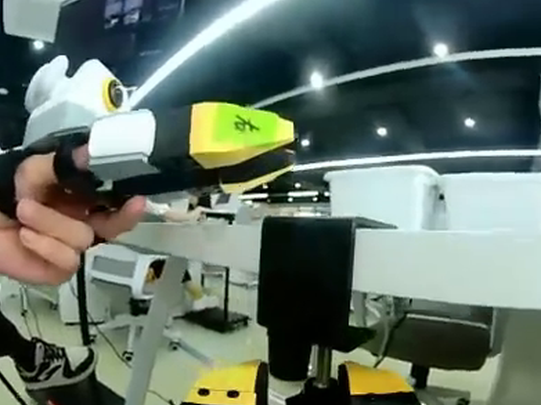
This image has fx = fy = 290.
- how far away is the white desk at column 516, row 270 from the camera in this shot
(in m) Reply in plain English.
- Relative to the camera, the white desk at column 516, row 270 sits at a depth of 0.06 meters.
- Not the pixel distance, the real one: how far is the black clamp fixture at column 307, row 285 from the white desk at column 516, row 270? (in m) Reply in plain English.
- The estimated distance from the white desk at column 516, row 270 to the black clamp fixture at column 307, row 285 is 0.08 meters.
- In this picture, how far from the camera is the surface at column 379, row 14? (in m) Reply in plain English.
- The camera depth at the surface at column 379, row 14 is 2.32 meters.
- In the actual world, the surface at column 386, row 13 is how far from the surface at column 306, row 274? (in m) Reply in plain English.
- The actual distance between the surface at column 386, row 13 and the surface at column 306, row 274 is close to 3.07 meters.
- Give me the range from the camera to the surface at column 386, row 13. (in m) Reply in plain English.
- The camera depth at the surface at column 386, row 13 is 2.27 meters.
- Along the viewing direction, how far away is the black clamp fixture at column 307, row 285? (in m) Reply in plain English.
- As far as I can tell, the black clamp fixture at column 307, row 285 is 0.12 meters from the camera.
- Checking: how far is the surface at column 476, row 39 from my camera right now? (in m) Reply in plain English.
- The estimated depth of the surface at column 476, row 39 from the camera is 2.12 meters.
